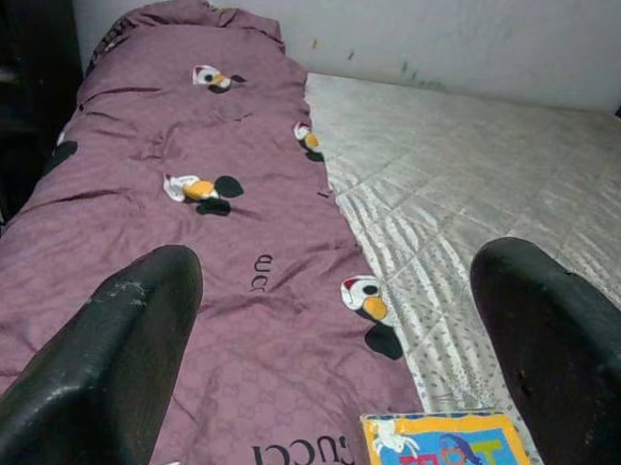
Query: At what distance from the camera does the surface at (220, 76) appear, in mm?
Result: It's roughly 1068 millimeters from the lens.
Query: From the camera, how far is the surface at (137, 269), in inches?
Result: It's roughly 3.2 inches from the lens.
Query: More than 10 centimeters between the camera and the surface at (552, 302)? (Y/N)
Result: N
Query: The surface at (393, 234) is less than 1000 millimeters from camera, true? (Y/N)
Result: Y
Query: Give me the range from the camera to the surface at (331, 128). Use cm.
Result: About 105.5 centimeters.
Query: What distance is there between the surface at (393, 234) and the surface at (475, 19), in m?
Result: About 0.969 meters.
